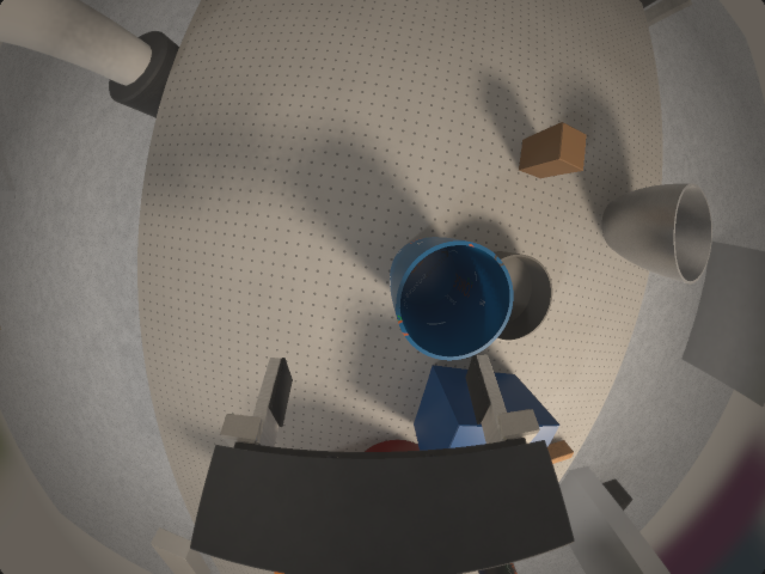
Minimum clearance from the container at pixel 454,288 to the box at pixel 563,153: 9.7cm
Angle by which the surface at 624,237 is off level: 81 deg
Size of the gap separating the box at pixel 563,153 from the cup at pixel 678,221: 7.8cm
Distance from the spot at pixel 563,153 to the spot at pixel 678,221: 17.8cm
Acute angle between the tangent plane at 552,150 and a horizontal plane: 90 deg
